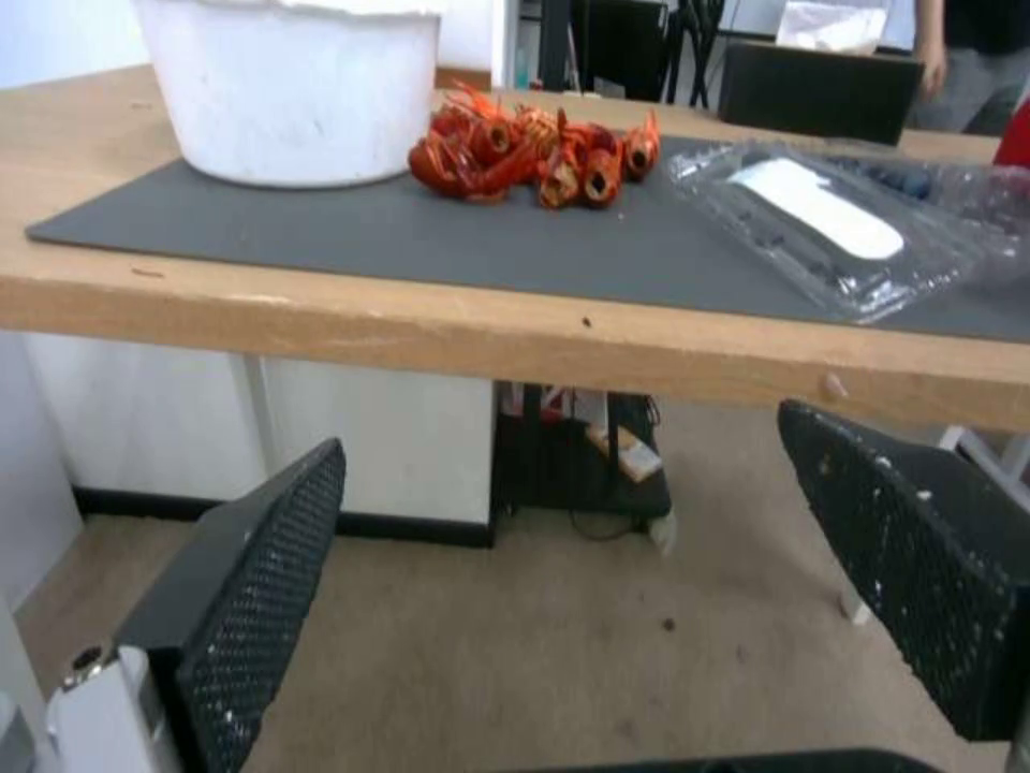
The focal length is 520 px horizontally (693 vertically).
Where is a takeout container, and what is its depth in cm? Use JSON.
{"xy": [288, 92], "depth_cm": 31.4}
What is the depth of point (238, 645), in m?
0.08
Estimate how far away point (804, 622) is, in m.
1.10
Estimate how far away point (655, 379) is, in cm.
24.7
